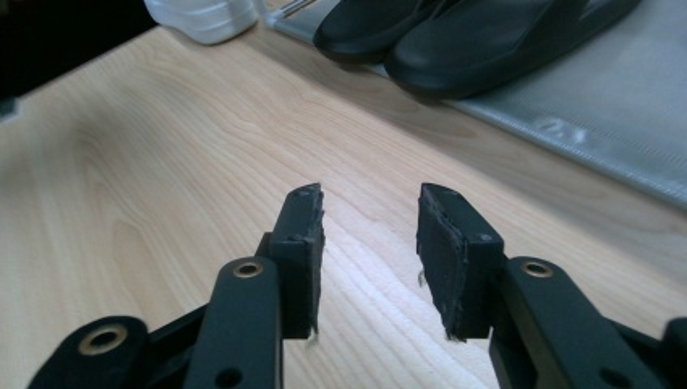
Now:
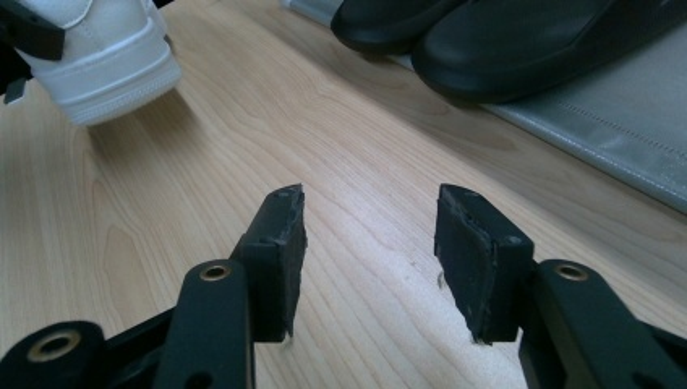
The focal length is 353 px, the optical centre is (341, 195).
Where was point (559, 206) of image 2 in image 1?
[512, 177]
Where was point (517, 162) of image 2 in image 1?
[477, 146]
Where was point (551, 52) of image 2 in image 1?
[498, 55]
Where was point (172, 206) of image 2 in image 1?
[175, 200]
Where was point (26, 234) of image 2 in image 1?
[32, 234]
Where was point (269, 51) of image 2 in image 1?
[257, 65]
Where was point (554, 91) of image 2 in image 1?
[504, 88]
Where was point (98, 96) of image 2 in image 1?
moved
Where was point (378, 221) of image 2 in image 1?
[362, 199]
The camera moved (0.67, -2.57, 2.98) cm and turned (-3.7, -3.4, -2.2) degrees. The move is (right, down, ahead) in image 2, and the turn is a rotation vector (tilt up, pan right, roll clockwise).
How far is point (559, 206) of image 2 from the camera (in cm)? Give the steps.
Match in image 1: (512, 177)
Lens distortion: small
Without the rotation = (512, 177) rotated by (3.7, 3.4, 2.2) degrees = (541, 160)
Disparity in y = 160 - 206 = -46 px
Pixels from centre = 160 - 195 = -35 px
Depth = (focal length * move down - pixels from centre * move ahead) / disparity = (353 * (-2.57) - (-35) * 2.98) / (-46) = (-907.21 - (-104.3)) / (-46) = -802.91 / (-46) = 17.5 cm
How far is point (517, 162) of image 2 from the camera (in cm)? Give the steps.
Match in image 1: (477, 146)
Lens distortion: small
Without the rotation = (477, 146) rotated by (3.7, 3.4, 2.2) degrees = (506, 127)
Disparity in y = 127 - 162 = -35 px
Pixels from centre = 127 - 195 = -68 px
Depth = (focal length * move down - pixels from centre * move ahead) / disparity = (353 * (-2.57) - (-68) * 2.98) / (-35) = (-907.21 - (-202.64)) / (-35) = -704.57 / (-35) = 20.1 cm
